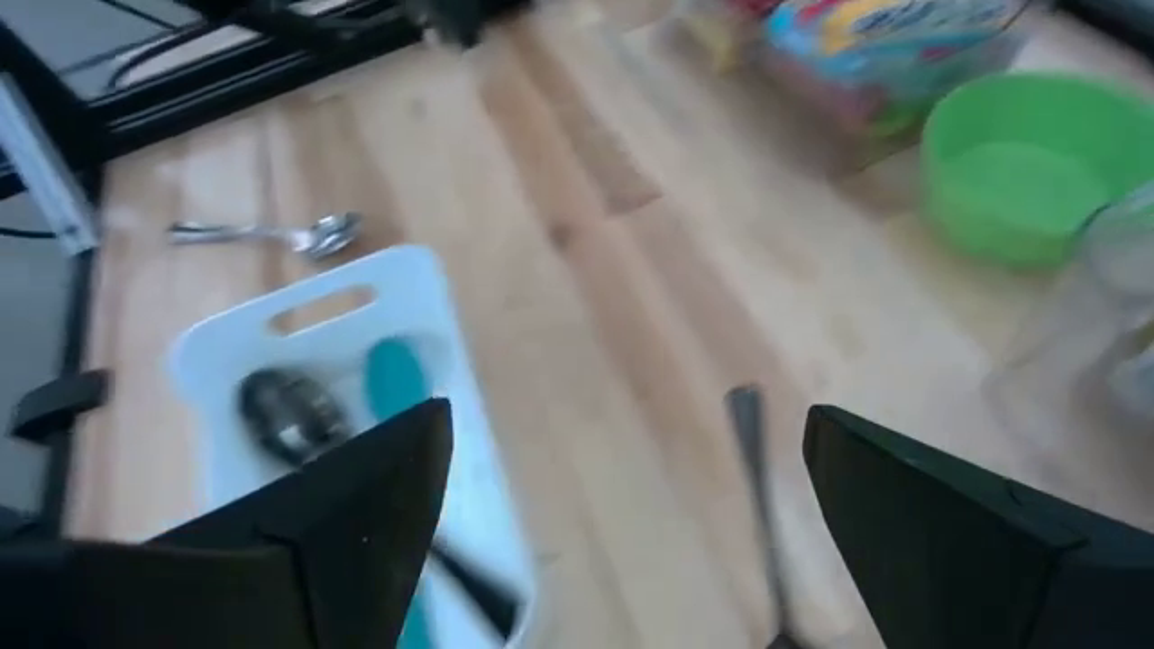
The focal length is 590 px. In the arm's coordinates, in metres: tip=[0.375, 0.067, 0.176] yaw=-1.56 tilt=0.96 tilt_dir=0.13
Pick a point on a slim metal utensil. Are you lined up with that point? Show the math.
Slim metal utensil: at (752, 473)
Spot straight below the gripper: (672, 595)
Offset right in the image: about 0.044 m
Offset up in the image: about 0.054 m
Image right, in the arm's axes = (cos(yaw), sin(yaw)) = (cos(-1.56), sin(-1.56)) = (0.011, -1.000)
Image up, in the arm's axes = (-sin(yaw), cos(yaw)) = (1.000, 0.011)
Move = offset right * image right + offset up * image up = 0.044 * (0.011, -1.000) + 0.054 * (1.000, 0.011) = (0.054, -0.043) m
New position = tip + move = (0.375, 0.067) + (0.054, -0.043) = (0.429, 0.024) m
Distance to move = sqrt(0.054^2 + (-0.043)^2) = 0.069 m
Lined up (within 0.02 m)? 0.069 >= 0.02, so no
